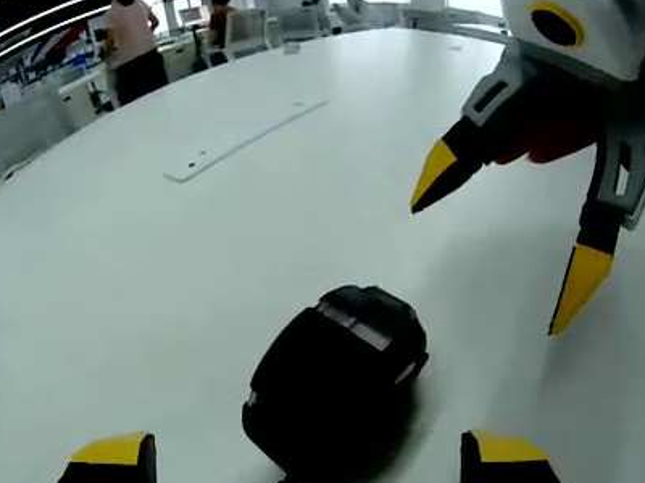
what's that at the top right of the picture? another gripper with yellow-tipped fingers
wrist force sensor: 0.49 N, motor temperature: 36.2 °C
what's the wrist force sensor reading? the wrist force sensor reads 0.49 N.
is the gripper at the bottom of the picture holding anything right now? no, it looks empty
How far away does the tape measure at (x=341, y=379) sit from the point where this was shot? ~103 mm
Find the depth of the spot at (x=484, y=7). ~3521 mm
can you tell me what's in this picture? a chunky black object sits on a big white table between yellow-tipped gripper fingers, with another gripper at the upper right and people and chairs in the background.
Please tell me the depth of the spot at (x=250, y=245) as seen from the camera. ~281 mm
